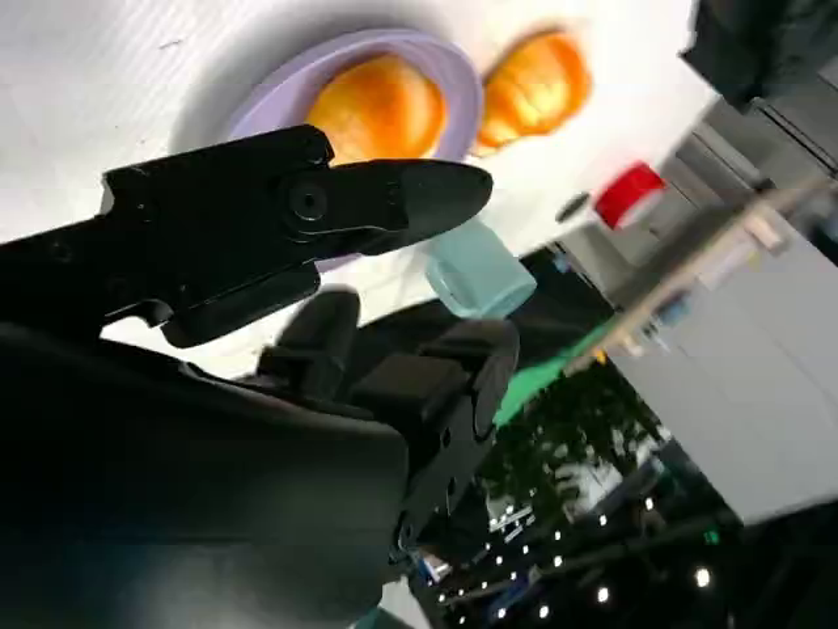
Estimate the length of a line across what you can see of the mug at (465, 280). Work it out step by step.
Physical size ≈ 8.7 cm
Edges: (442, 302), (504, 247)
Apparent size = √((504 - 442)² + (302 - 247)²) = 83 px
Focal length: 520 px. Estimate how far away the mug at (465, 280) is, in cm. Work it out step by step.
Depth = focal length × physical size / apparent size = 520 × 8.7 / 83 = 54.5 cm
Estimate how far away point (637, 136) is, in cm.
63.5
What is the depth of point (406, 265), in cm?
53.2
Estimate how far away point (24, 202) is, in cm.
23.5
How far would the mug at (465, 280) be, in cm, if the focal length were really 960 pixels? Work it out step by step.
Depth = focal length × physical size / apparent size = 960 × 8.7 / 83 = 100.6 cm
